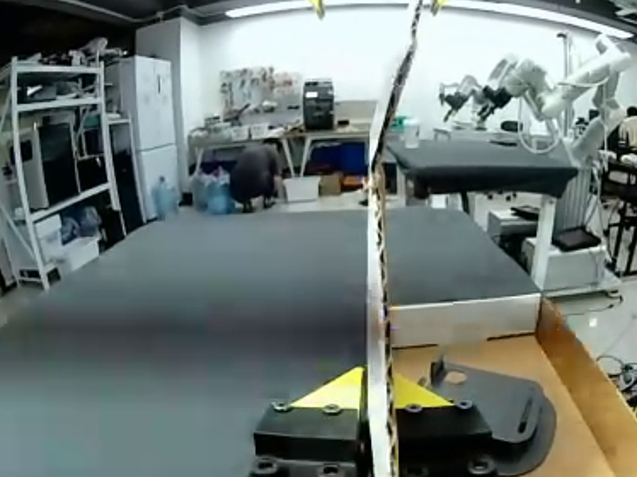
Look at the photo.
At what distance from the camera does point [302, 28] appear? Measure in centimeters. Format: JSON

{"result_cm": 434.4}

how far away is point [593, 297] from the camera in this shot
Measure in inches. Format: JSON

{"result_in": 61.0}

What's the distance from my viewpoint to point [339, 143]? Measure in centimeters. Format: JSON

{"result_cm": 441.0}

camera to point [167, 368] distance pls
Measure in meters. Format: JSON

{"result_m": 0.278}

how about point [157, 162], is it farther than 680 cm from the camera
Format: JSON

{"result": false}

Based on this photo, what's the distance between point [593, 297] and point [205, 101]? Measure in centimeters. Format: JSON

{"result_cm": 517.8}

